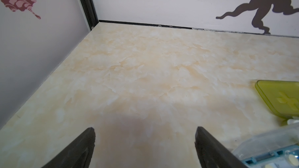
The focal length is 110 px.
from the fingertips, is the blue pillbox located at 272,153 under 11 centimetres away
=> No
